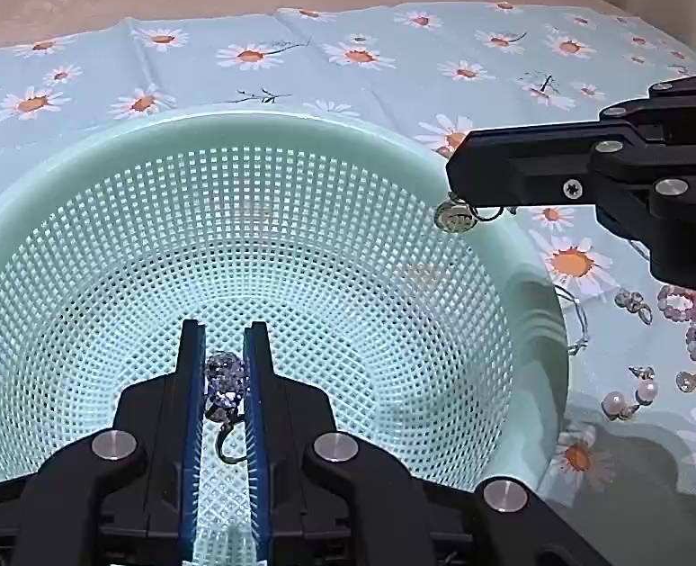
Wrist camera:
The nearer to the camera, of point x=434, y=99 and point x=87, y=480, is point x=87, y=480.
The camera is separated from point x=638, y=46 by 66.2 centimeters.
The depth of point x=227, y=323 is 24.4 centimeters.
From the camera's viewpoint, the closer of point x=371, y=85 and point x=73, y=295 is point x=73, y=295.
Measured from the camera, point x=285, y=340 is 24.2 centimeters away.
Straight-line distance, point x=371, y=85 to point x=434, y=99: 5.4 centimeters.
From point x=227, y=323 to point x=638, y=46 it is 71.9 centimeters.
